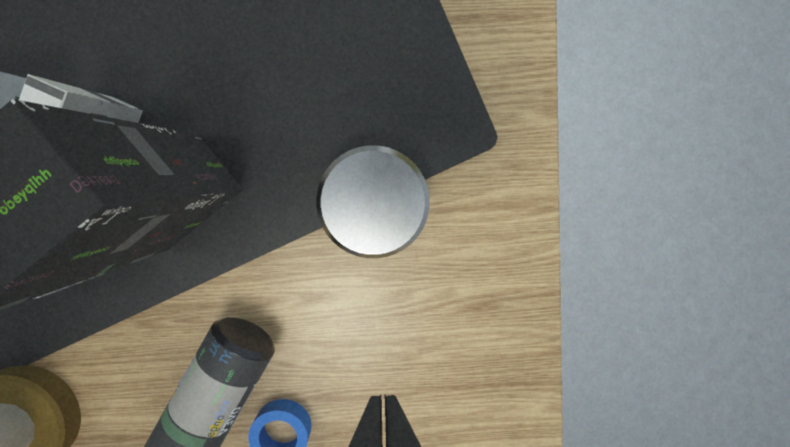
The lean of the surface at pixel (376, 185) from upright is 90 deg.
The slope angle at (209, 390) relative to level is 2 deg.
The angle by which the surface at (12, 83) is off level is 90 deg.
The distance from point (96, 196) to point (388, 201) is 7.3 inches.
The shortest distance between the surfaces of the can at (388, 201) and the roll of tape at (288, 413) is 5.7 inches.
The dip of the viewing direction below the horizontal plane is 83 deg.
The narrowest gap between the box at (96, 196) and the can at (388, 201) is 2.5 inches.
